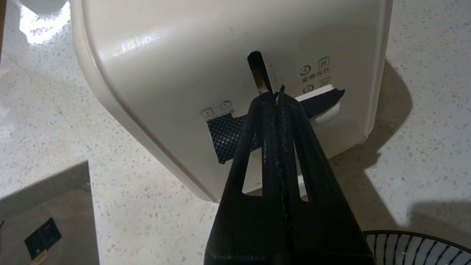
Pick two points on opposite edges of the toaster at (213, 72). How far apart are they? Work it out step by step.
Physical size ≈ 12.7 cm
Opposite edges: (82, 72), (382, 72)
Apparent size = 382 - 82 = 300 px
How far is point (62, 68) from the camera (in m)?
0.357
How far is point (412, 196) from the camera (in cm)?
22.2
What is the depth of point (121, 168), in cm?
28.0
